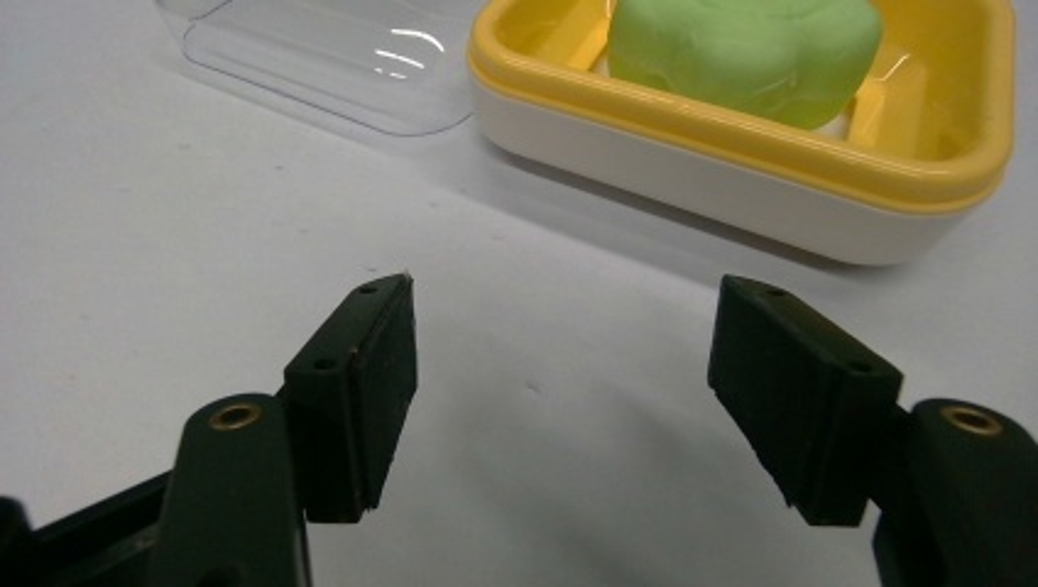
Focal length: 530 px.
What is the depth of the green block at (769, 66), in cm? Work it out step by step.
Real size: about 6.3 cm
Opposite edges: (608, 66), (870, 66)
Size in pixels = 870 - 608 = 262 px
Distance from the camera = focal length * real size / size in pixels = 530 * 6.3 / 262 = 12.7 cm
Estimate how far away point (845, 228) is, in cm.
12.1
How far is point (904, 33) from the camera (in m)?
0.157
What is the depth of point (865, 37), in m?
0.125
